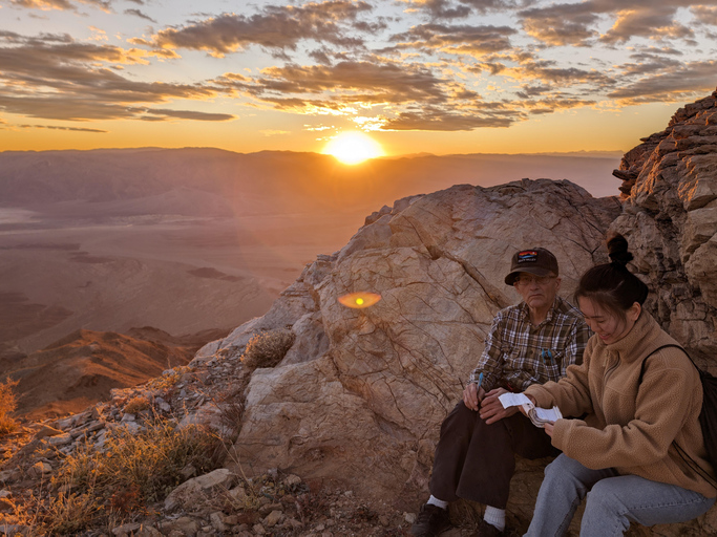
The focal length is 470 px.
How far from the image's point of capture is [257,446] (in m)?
4.74

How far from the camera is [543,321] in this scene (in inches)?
139

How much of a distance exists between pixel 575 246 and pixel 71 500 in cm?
520

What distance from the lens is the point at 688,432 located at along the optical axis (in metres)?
2.34

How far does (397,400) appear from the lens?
481 cm

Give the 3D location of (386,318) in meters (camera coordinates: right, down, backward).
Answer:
(0.32, 0.57, -5.31)

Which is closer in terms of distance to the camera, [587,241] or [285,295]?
[587,241]

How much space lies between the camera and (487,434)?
3120 millimetres

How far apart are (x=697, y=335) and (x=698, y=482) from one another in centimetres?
162

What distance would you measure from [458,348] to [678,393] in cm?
260

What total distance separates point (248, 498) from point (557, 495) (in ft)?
7.80

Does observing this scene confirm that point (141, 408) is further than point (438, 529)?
Yes

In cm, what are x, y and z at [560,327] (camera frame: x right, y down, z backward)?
(148, 44, -350)

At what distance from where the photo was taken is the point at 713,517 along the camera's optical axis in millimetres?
2619

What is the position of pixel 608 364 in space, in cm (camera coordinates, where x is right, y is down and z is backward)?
(141, 54, -269)

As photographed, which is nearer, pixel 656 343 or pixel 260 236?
pixel 656 343

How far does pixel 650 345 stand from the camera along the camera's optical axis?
2.43 meters

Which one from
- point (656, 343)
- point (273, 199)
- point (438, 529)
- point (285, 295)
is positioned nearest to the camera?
point (656, 343)

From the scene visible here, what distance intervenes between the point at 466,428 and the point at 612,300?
4.44 ft

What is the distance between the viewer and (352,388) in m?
5.21

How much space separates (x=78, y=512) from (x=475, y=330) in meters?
3.85

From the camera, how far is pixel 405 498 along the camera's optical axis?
156 inches

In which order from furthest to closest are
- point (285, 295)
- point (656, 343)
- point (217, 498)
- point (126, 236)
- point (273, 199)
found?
point (273, 199) → point (126, 236) → point (285, 295) → point (217, 498) → point (656, 343)
